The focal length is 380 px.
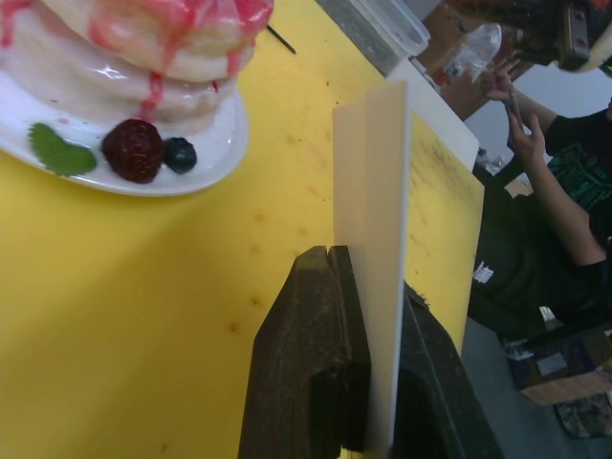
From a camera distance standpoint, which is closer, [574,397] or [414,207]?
[414,207]

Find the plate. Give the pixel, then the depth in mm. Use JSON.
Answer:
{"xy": [207, 143], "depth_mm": 143}

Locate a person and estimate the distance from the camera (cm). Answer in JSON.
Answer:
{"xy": [546, 190], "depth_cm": 87.8}

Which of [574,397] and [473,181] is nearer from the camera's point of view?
[473,181]

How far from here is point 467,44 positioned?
1202 mm

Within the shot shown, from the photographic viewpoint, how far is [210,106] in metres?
0.134

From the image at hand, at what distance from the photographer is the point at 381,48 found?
0.367 m

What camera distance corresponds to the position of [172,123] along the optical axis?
0.126 metres

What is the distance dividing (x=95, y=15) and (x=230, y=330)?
0.093 metres

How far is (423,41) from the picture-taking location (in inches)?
16.15

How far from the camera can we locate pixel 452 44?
1195mm

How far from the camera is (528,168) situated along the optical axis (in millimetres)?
884

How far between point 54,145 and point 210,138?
0.179ft

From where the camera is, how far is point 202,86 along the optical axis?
12.3 cm

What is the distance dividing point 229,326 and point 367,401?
6.8 centimetres

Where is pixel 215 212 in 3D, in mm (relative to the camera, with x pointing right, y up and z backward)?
(-34, 6, -142)

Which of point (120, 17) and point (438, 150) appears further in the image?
point (438, 150)

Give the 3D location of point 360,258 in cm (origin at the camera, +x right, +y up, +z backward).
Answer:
(0.9, -0.5, -6.7)

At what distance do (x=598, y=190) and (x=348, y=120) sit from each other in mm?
1023
